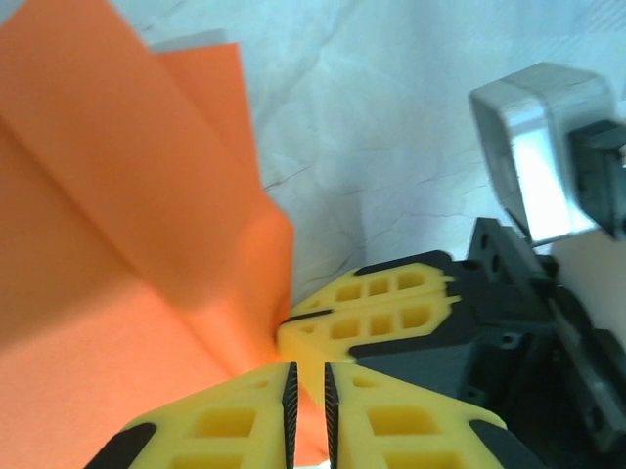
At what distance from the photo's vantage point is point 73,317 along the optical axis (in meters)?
0.098

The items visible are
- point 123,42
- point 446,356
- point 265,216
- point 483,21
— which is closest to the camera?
point 123,42

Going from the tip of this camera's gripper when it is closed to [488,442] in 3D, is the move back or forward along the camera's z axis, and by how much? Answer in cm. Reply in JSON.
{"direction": "back", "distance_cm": 3.6}

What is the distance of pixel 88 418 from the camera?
108 millimetres

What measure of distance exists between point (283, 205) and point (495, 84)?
0.076 meters

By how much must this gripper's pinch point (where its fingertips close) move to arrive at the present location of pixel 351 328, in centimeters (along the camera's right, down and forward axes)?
(1.5, -0.3, 4.1)

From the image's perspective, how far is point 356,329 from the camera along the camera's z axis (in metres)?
0.133

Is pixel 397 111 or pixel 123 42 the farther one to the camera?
pixel 397 111

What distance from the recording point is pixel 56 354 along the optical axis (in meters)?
0.098

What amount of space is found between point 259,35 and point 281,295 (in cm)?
8.8

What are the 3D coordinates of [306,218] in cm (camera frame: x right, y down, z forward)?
(0.0, -0.7, 14.5)

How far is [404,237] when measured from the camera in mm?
196

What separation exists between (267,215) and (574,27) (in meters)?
0.288

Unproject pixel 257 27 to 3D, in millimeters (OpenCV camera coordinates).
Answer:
(-14, -60, 110)

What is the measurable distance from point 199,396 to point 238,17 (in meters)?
0.097

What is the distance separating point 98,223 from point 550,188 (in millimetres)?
114

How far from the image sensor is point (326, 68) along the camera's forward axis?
0.131 m

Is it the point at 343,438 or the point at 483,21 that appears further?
the point at 483,21

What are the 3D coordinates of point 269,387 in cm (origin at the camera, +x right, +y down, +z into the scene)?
(-0.7, 3.0, 7.5)

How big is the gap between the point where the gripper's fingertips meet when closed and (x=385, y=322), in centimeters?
4.5

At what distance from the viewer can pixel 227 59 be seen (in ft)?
0.348

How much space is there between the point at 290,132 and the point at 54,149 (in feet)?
0.225

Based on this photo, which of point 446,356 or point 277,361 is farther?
point 277,361

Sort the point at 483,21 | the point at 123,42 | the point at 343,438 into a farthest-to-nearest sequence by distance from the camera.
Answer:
the point at 483,21
the point at 123,42
the point at 343,438

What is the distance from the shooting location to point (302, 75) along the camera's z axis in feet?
0.412

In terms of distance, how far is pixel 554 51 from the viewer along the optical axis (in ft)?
0.858

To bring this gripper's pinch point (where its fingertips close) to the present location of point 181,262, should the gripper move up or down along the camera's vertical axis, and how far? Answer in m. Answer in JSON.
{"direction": "up", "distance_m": 0.027}
